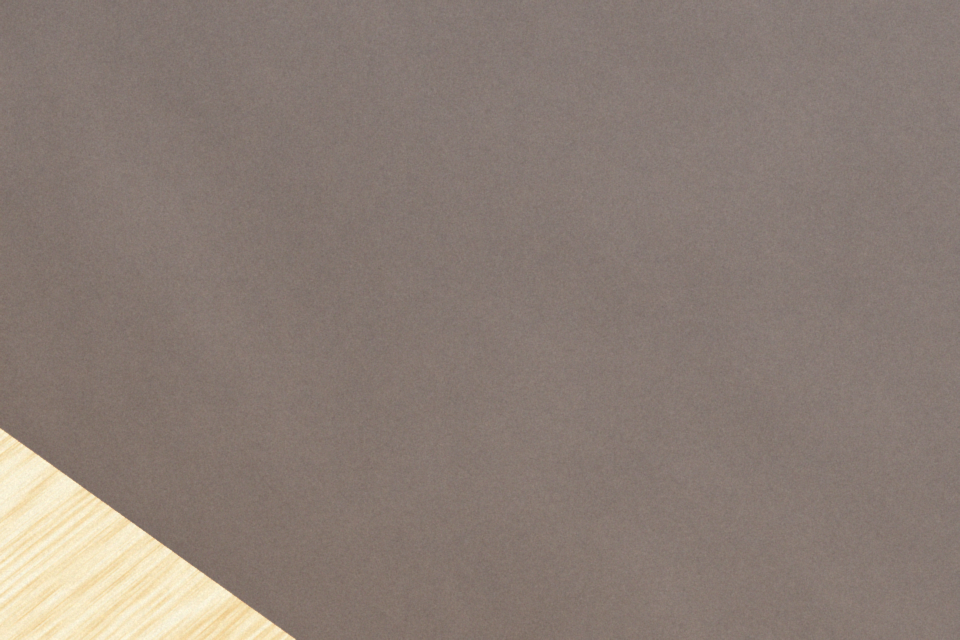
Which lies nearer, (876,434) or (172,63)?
(876,434)

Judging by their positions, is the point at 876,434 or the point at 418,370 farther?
the point at 418,370

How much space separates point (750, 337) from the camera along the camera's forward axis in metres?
0.248

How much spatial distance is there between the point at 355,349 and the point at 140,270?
5.4 cm

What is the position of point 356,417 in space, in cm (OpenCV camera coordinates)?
(-2.0, 1.6, 32.2)

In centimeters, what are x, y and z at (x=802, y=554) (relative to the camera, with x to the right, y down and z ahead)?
(4.3, 3.1, 26.3)

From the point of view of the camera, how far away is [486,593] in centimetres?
32.4

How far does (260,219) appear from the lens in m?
0.311

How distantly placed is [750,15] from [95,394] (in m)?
0.201

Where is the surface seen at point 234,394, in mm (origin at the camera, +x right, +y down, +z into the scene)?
(-43, 13, 346)

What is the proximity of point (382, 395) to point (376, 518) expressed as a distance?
31 mm

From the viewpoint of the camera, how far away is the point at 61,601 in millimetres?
389

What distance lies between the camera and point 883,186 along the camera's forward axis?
220 mm

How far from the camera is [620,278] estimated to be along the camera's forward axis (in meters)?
0.259

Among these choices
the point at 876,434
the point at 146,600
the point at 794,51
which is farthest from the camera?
the point at 146,600

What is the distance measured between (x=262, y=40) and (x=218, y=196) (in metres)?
0.038

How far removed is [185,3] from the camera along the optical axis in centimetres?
29.4

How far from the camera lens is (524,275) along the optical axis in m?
0.272

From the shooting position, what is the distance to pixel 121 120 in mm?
324

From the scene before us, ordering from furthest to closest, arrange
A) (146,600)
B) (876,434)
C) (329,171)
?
(146,600)
(329,171)
(876,434)

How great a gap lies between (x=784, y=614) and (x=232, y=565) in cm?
14.2

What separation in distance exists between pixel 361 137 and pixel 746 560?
0.080m
